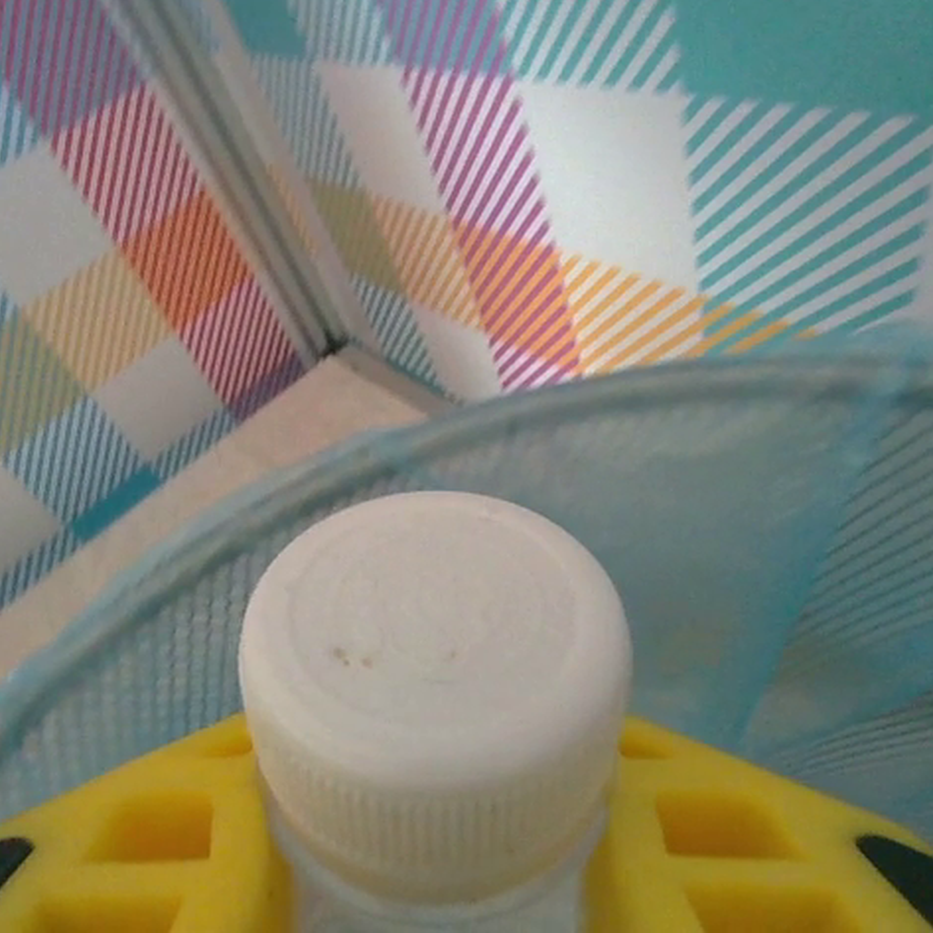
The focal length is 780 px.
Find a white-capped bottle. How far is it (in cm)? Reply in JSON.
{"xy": [438, 655], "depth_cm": 6.4}
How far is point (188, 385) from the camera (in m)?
0.691
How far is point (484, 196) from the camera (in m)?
0.408
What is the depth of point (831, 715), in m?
0.185
